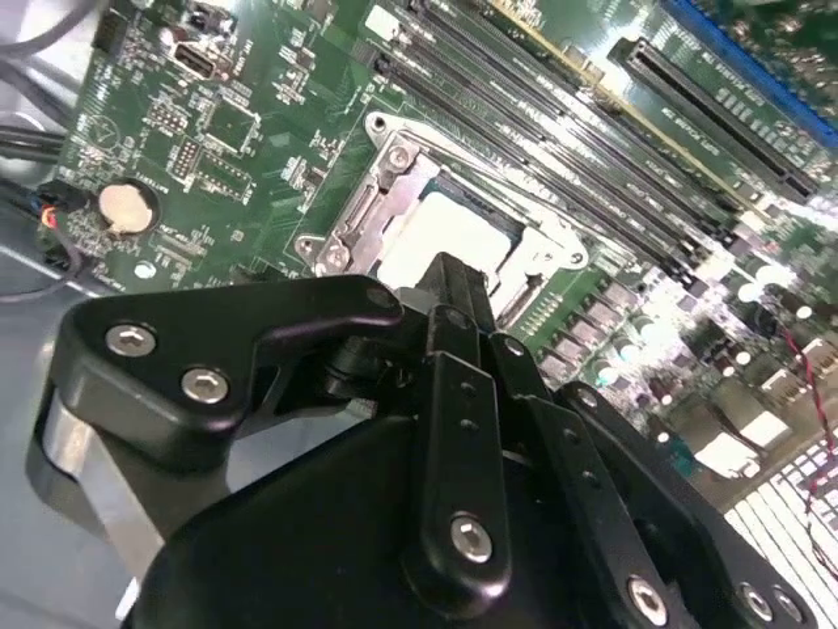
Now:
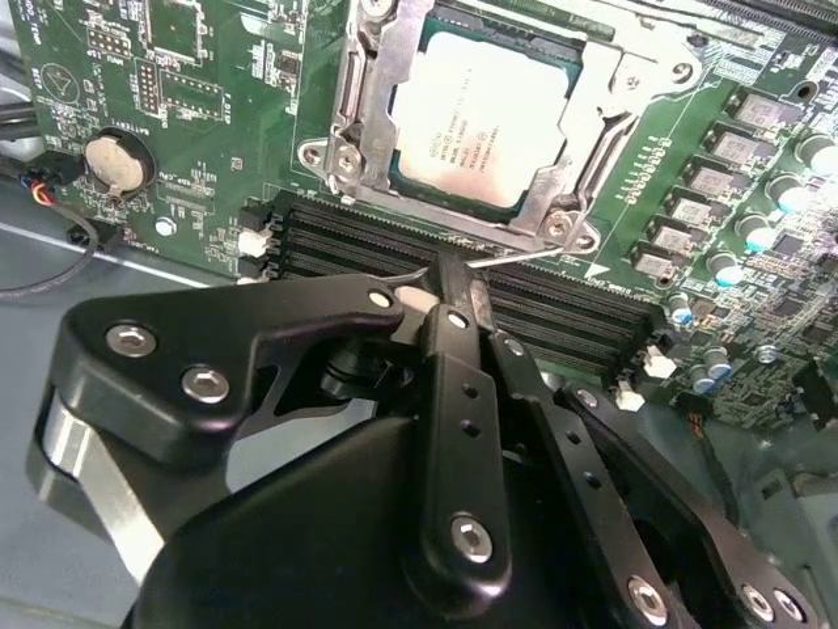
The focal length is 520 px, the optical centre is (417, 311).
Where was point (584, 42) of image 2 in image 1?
[524, 224]
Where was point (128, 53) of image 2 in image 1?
[181, 130]
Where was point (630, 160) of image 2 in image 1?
[535, 305]
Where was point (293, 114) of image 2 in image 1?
[302, 212]
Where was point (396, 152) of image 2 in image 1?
[378, 261]
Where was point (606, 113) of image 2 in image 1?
[529, 272]
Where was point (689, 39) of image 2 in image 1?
[583, 239]
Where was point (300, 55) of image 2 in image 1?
[325, 174]
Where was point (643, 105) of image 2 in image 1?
[551, 272]
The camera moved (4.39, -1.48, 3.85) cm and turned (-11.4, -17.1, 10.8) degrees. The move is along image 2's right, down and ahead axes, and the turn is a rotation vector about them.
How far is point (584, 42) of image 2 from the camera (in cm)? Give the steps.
Match in image 1: (524, 224)
Lens distortion: small
Corrected for the turn = (524, 224) rotated by (11.4, 17.1, -10.8) degrees = (681, 56)
Parallax in x = 681 − 584 = 97 px
Pixels from centre = 681 − 417 = 264 px
Depth = (focal length × move right − pixels from centre × move ahead) / parallax = (520 × 4.39 − 264 × 3.85) / 97 = (2282.8 − 1016.4) / 97 = 1266.4 / 97 = 13.1 cm
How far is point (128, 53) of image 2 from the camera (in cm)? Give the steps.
Match in image 1: (181, 130)
Lens distortion: small
Corrected for the turn = (181, 130) rotated by (11.4, 17.1, -10.8) degrees = (301, 63)
Parallax in x = 301 − 128 = 173 px
Pixels from centre = 301 − 417 = -116 px
Depth = (focal length × move right − pixels from centre × move ahead) / parallax = (520 × 4.39 − (-116) × 3.85) / 173 = (2282.8 − (-446.6)) / 173 = 2729.4 / 173 = 15.8 cm
